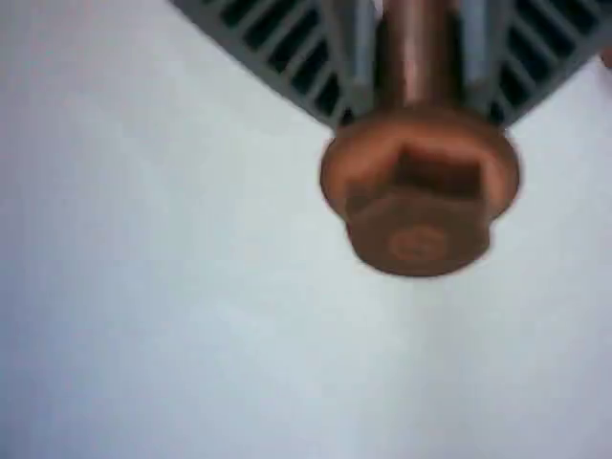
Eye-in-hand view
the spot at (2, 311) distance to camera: 21 centimetres
